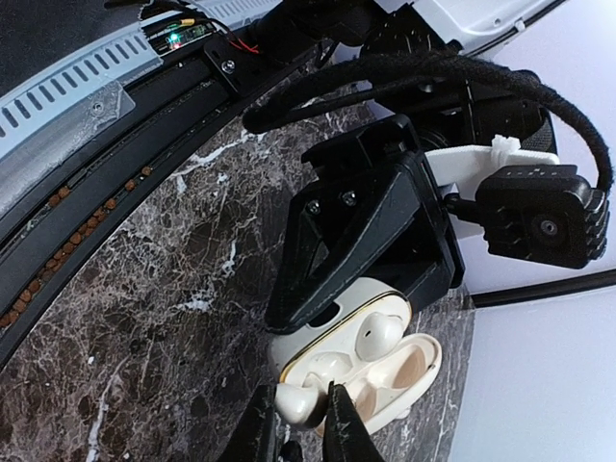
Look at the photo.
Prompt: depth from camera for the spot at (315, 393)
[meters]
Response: Roughly 0.090 m

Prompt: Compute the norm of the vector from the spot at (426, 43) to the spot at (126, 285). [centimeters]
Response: Roughly 26.3 cm

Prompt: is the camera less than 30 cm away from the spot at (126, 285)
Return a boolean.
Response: True

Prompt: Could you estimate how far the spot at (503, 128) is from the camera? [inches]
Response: Roughly 6.6 in

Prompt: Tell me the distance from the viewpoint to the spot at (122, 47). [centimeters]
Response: Roughly 21.8 cm

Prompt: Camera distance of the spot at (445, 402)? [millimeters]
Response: Roughly 528 mm

